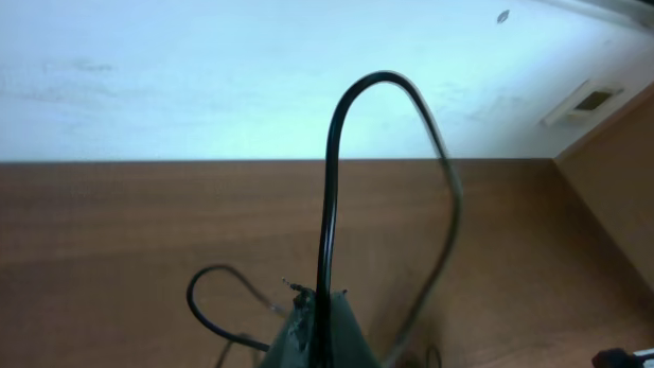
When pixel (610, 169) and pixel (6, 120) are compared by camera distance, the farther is pixel (610, 169).
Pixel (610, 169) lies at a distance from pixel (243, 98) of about 0.941 meters.
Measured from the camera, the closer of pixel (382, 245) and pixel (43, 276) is pixel (43, 276).
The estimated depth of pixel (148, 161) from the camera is 0.538 meters.
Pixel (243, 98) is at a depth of 0.496 meters.
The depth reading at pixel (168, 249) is 0.470 meters.
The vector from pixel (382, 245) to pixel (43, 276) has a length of 0.474 meters.
